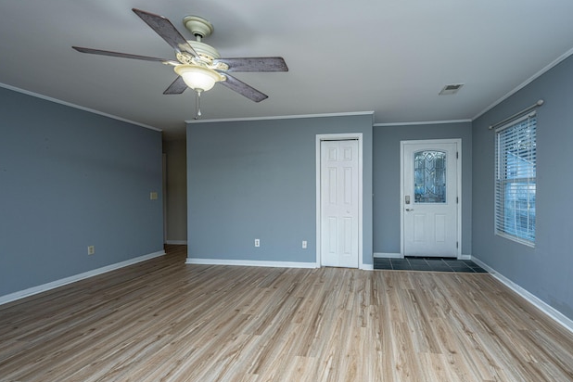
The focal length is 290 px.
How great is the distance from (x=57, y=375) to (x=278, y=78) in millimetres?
3053

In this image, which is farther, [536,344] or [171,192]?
[171,192]

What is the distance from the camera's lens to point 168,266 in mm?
4769

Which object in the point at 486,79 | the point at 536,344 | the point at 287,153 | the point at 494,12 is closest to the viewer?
the point at 494,12

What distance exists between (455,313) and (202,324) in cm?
246

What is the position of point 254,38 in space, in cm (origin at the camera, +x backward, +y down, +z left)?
(-224, -119, 25)

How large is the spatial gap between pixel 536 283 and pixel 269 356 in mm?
2899

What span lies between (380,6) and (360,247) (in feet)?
11.1

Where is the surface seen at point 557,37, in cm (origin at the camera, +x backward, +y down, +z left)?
(-221, -119, -211)

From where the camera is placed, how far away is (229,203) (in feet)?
16.1

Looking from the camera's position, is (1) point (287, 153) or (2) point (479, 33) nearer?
(2) point (479, 33)

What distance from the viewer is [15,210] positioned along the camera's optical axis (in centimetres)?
336

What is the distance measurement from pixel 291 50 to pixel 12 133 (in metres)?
3.40

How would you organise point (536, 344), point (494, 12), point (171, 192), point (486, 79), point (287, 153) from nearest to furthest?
point (494, 12)
point (536, 344)
point (486, 79)
point (287, 153)
point (171, 192)

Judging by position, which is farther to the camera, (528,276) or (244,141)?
(244,141)

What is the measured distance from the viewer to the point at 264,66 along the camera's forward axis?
1.99 meters

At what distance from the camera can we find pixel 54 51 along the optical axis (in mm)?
2466

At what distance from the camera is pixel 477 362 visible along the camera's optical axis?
79.9 inches

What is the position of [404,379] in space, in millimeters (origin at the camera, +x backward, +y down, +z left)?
(-1866, 1235, -774)

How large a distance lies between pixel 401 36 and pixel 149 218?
16.3 ft

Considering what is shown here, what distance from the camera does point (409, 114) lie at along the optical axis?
454 centimetres

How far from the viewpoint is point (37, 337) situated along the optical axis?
8.06 feet

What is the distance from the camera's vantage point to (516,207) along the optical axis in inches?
136
